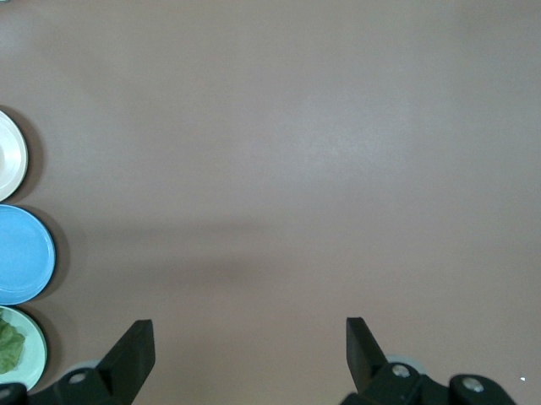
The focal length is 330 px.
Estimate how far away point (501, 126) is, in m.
0.60
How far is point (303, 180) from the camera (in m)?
0.62
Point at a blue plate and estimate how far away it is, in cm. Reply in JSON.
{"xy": [27, 246], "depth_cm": 64.4}
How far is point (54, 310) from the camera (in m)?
0.66
